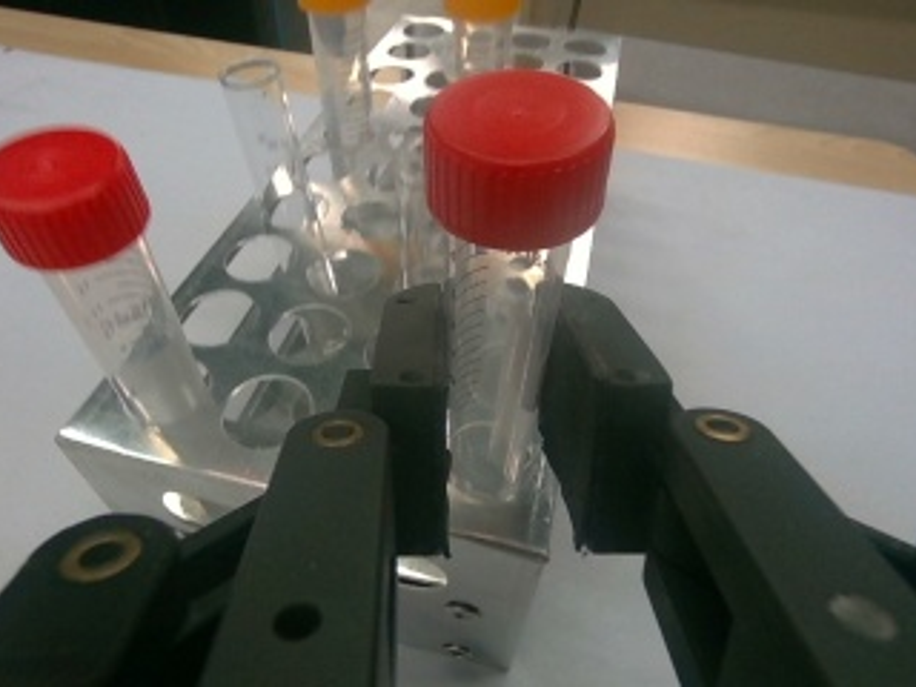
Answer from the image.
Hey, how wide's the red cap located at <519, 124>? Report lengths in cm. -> 1.6 centimeters
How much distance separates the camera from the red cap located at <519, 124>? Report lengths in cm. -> 5.5 centimeters
